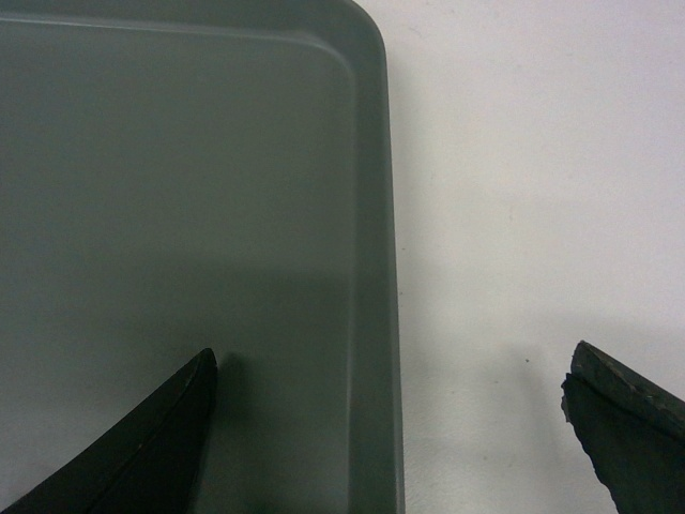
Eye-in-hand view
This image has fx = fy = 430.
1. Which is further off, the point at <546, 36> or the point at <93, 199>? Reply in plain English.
The more distant is the point at <546, 36>.
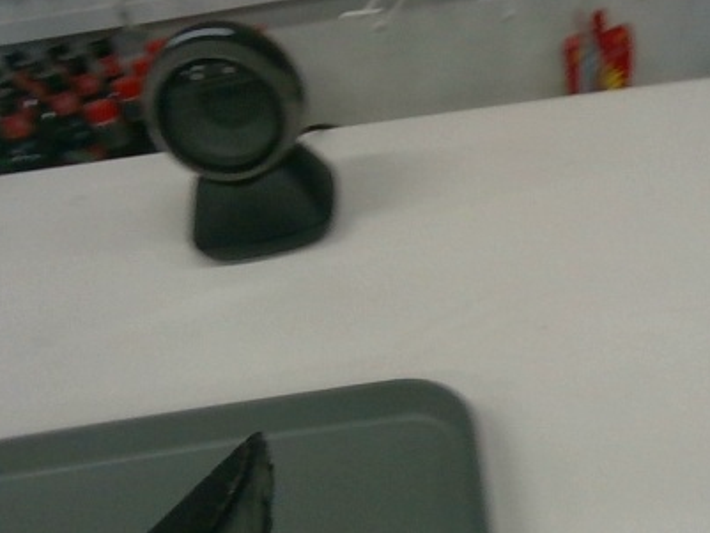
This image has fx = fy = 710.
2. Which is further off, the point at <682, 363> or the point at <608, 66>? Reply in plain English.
The more distant is the point at <608, 66>.
